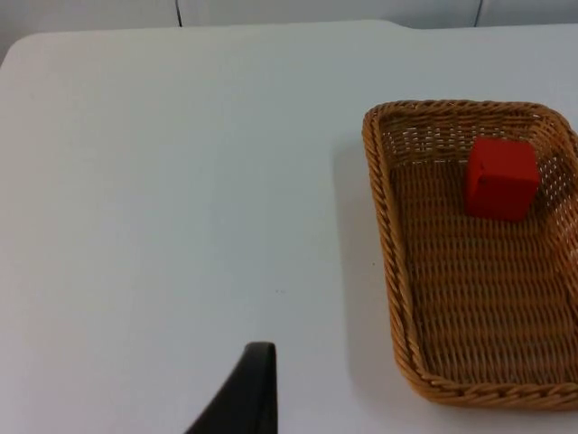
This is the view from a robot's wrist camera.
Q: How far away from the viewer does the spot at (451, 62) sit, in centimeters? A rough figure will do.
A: 68 centimeters.
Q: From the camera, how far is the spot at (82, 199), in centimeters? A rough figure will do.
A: 53 centimeters.
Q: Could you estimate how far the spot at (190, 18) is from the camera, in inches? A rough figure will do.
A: 29 inches.
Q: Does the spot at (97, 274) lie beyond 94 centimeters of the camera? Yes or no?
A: No.
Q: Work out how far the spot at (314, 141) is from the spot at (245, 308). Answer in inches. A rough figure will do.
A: 9 inches.
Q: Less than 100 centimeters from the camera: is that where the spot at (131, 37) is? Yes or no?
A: Yes.
